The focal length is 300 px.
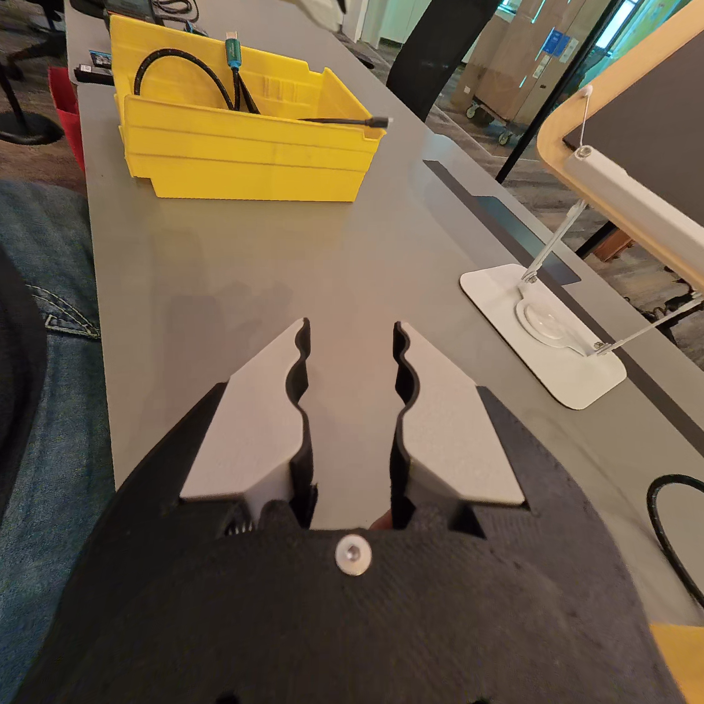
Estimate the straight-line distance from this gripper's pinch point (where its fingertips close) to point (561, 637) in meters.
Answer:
0.13

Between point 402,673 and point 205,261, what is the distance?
35.1cm

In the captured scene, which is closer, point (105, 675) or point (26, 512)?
point (105, 675)

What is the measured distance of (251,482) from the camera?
6.4 centimetres

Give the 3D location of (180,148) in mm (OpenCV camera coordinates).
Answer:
(-178, -213, 308)

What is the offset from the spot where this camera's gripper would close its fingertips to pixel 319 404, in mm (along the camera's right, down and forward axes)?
(-29, 62, 109)

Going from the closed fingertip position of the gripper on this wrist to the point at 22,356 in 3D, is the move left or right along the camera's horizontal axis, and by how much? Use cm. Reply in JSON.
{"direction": "left", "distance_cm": 24.4}

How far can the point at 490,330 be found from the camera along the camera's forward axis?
384 millimetres

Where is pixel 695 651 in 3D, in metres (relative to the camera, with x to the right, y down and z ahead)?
(0.217, 0.189, 0.186)

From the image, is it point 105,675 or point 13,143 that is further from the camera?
point 13,143

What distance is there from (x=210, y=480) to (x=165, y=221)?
0.37 meters

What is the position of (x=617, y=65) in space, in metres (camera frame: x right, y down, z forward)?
(0.278, -0.300, 0.310)

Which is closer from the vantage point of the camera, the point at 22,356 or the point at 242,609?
the point at 242,609

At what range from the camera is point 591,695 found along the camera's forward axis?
0.121ft

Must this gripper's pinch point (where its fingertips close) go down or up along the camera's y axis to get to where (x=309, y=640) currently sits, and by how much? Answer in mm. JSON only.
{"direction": "down", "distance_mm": 55}

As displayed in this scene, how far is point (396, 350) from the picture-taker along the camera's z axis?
0.439ft

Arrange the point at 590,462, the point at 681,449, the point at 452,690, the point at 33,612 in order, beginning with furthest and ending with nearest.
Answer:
the point at 681,449 > the point at 590,462 > the point at 33,612 > the point at 452,690

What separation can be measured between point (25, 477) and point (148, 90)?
0.49m

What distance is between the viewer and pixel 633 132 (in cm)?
28.6

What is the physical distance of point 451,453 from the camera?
0.07m

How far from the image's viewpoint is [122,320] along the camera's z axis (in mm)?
254

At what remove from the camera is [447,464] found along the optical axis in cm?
6.9

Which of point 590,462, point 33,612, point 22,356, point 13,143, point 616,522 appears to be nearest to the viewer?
point 33,612

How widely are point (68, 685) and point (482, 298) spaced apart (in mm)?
449

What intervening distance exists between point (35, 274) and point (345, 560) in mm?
364

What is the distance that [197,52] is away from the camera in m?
0.40

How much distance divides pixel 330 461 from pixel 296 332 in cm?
15.1
